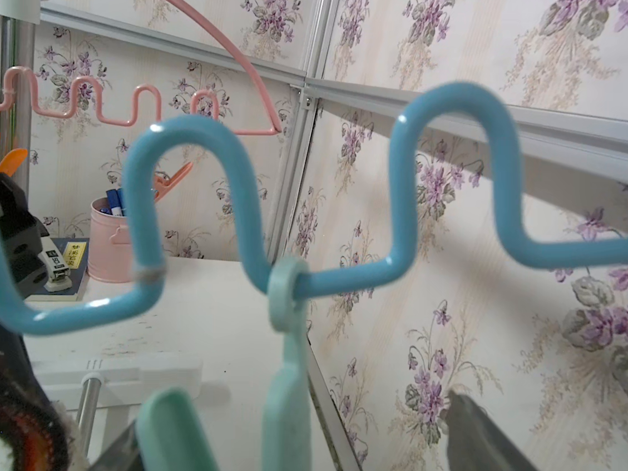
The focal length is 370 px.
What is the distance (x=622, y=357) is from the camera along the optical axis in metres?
0.264

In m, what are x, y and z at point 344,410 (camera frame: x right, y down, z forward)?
(0.042, 0.227, 0.551)

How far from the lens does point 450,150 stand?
411 mm

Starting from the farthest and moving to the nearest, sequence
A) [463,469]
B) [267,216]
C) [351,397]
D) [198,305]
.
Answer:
1. [267,216]
2. [198,305]
3. [351,397]
4. [463,469]

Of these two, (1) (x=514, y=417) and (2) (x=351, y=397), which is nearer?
(1) (x=514, y=417)

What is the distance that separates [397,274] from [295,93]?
76.3cm

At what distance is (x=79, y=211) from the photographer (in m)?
0.756

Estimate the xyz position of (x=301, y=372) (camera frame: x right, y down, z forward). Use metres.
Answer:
(-0.002, 0.025, 0.076)

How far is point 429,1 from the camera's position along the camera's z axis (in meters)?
0.459

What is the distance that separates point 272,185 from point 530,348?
2.065 feet

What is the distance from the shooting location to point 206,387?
50.3 cm

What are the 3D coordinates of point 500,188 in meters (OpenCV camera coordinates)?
(0.042, -0.010, 0.085)

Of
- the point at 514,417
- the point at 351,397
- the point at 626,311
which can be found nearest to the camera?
the point at 626,311

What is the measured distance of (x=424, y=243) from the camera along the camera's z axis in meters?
0.442

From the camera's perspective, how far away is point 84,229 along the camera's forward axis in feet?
2.535

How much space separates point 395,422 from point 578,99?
0.365 m

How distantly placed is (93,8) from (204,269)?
494 mm

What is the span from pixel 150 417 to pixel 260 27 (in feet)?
2.544

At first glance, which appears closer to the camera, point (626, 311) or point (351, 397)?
point (626, 311)

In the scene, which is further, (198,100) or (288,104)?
(288,104)

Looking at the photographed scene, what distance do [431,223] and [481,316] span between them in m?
0.112

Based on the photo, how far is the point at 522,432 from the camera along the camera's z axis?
32.4cm

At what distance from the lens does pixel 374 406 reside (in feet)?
1.636
